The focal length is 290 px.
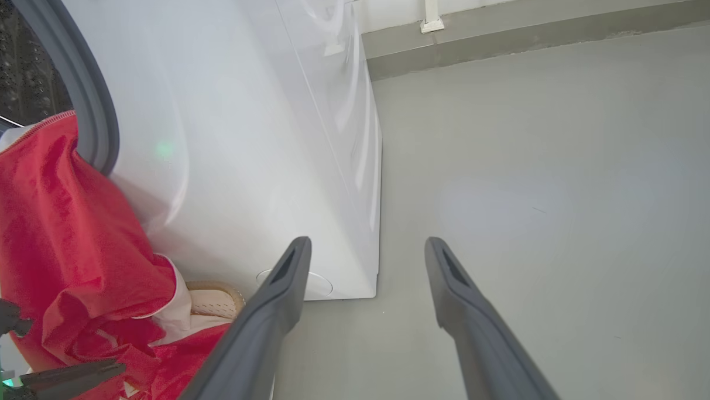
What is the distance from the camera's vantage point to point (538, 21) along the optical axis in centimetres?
74.8

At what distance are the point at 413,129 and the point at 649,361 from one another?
54.7cm

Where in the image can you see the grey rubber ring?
(95, 105)

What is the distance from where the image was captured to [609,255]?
0.38 m

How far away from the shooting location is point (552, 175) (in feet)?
1.61

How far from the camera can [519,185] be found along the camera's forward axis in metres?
0.50

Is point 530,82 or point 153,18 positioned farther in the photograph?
point 530,82

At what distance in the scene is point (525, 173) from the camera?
0.51 meters

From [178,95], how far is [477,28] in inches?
34.40

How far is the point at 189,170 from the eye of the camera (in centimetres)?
23.8

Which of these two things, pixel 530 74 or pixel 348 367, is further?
pixel 530 74

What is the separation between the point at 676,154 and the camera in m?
0.45

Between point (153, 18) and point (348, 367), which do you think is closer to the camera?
point (153, 18)

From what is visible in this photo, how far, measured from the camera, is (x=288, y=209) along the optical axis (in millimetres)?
267

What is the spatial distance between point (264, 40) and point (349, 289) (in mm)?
313

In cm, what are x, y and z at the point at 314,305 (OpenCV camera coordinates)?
(-6.3, 16.3, 44.2)

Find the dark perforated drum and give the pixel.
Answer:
[19, 65]

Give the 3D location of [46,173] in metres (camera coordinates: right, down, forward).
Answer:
(-0.304, -0.026, 0.269)

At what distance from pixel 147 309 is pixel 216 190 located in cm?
17.2
